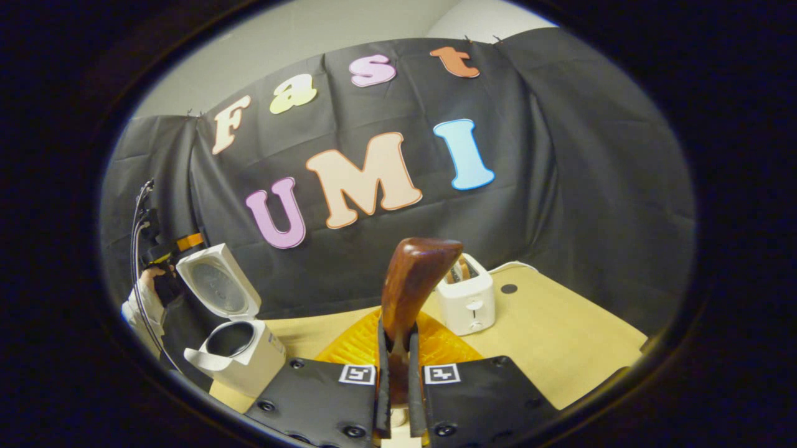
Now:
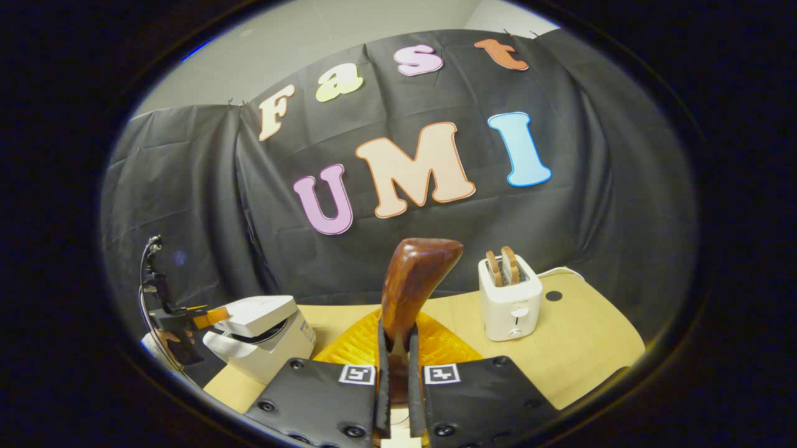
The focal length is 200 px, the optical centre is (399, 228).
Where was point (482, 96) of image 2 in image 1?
[430, 105]
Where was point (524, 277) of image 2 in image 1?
[474, 273]
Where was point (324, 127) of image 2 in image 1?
[275, 140]
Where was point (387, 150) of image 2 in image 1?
[336, 162]
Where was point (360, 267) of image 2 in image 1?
[316, 279]
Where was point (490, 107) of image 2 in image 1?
[437, 116]
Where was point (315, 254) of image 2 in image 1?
[271, 268]
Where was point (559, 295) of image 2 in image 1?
[514, 287]
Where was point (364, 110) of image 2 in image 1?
[315, 122]
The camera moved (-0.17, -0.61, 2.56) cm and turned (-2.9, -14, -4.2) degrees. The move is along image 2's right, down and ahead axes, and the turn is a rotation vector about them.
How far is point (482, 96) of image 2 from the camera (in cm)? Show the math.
Same point in image 1: (430, 105)
Lens distortion: too large to triangulate
Depth ≈ 56.4 cm
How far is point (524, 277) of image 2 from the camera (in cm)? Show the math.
Same point in image 1: (474, 273)
Lens distortion: too large to triangulate
Depth ≈ 39.3 cm
